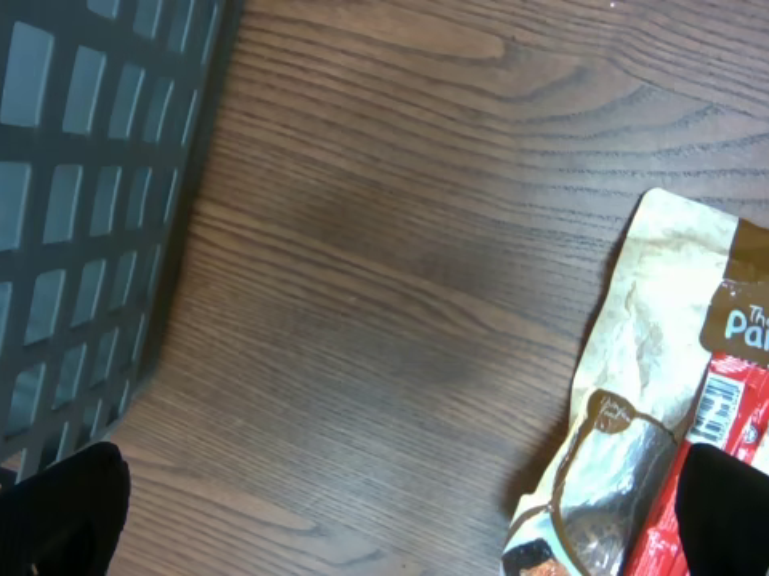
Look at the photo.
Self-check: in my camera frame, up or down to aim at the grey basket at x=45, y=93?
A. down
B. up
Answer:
B. up
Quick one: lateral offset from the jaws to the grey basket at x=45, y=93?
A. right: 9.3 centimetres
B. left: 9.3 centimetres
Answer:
B. left: 9.3 centimetres
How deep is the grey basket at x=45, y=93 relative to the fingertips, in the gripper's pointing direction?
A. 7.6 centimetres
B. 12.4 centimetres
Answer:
A. 7.6 centimetres
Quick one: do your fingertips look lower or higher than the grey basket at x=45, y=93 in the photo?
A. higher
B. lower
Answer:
B. lower
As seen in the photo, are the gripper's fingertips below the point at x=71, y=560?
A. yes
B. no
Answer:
B. no
